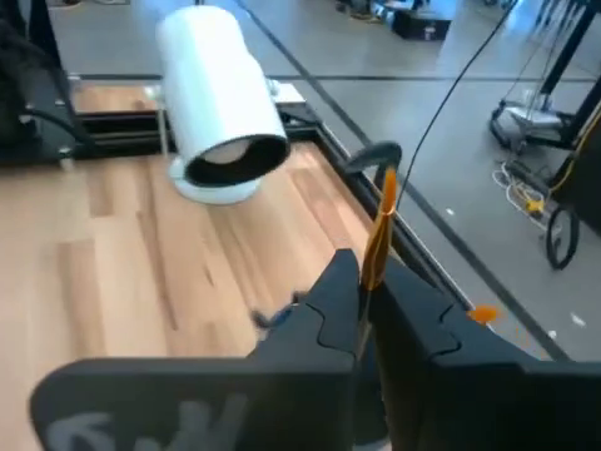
Looking at this photo, would you say the spot at (341,130) is nearer to the camera than the spot at (453,54)?
a: No
b: Yes
Answer: b
What depth would a depth sensor at the camera report for the spot at (398,137)?
a: 4.63 m
b: 2.43 m
c: 8.84 m
Answer: b
Okay, how far behind the spot at (344,95) does the spot at (589,51) sit?
a: 0.74 m
b: 0.34 m
Answer: a
The spot at (566,181) is how far from the spot at (398,137)?
a: 0.96 m
b: 0.65 m
c: 1.41 m
d: 2.09 m
Answer: a
